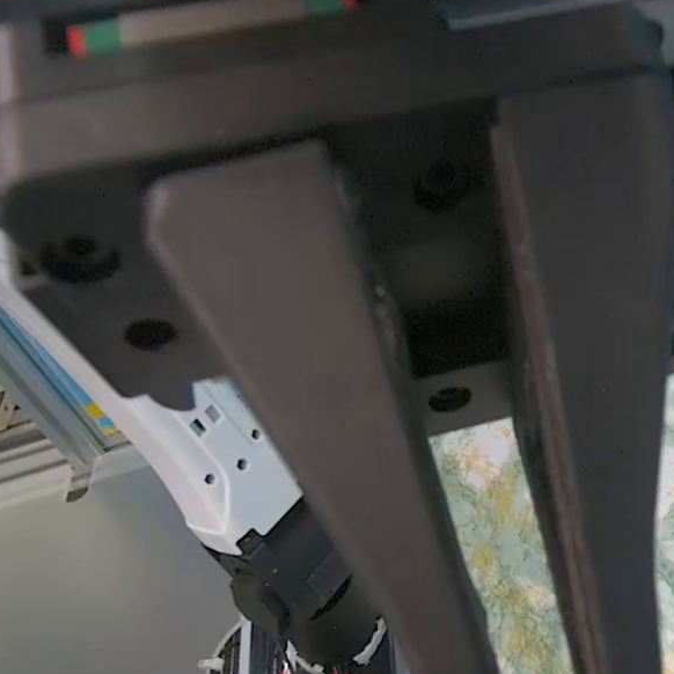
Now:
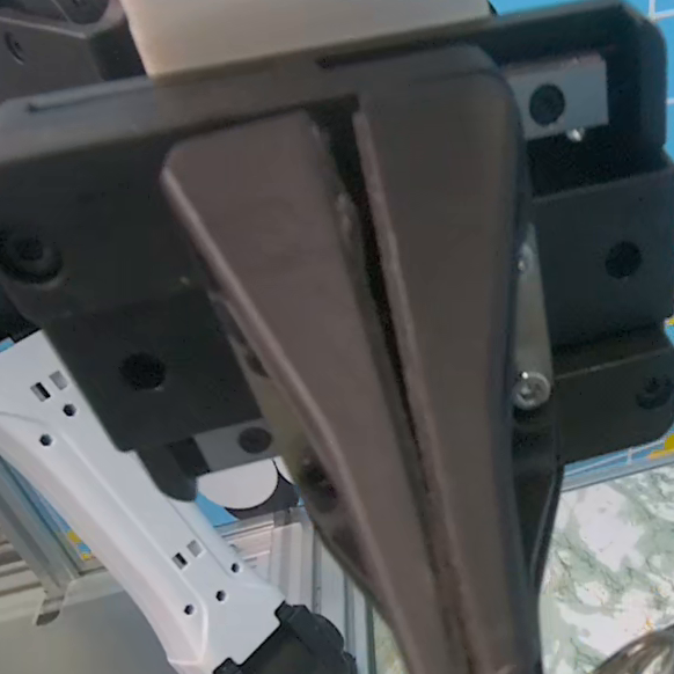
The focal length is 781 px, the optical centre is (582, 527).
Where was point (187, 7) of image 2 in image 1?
moved
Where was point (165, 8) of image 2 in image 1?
moved
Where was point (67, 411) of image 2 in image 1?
hidden
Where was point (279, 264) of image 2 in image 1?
moved
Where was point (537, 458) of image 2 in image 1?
moved
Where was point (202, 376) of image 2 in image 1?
moved
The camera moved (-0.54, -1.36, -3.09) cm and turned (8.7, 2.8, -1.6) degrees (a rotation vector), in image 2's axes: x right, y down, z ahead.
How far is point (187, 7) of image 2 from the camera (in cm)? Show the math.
In image 1: it moved, so can't triangulate
Estimated depth ≈ 10.9 cm
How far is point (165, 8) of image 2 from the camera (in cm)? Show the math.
In image 1: it moved, so can't triangulate
Estimated depth ≈ 10.8 cm
